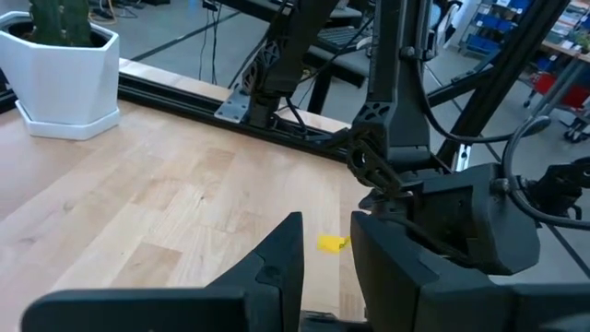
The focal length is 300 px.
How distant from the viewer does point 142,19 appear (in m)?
3.575

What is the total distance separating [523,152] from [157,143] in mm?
3692

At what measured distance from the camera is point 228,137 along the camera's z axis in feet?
1.796

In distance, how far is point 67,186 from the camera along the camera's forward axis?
37.1 centimetres

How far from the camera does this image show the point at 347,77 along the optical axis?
3.058ft

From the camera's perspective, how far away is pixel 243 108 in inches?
23.52

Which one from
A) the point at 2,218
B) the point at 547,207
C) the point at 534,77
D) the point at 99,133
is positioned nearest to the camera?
the point at 2,218

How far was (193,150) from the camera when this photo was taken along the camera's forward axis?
0.492 meters

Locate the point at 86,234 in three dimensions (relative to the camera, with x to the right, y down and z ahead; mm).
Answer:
(-234, 73, 327)

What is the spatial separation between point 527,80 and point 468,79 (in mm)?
5599

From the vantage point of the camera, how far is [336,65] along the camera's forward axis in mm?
924

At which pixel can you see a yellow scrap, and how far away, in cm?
(332, 243), 40.9 cm

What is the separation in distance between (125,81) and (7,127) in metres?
0.212

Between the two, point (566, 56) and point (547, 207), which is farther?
point (566, 56)

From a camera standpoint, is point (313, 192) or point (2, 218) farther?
point (313, 192)

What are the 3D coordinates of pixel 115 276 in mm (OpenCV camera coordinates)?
(-184, 108, 299)

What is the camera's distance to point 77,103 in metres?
0.414

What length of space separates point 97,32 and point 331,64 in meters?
0.640
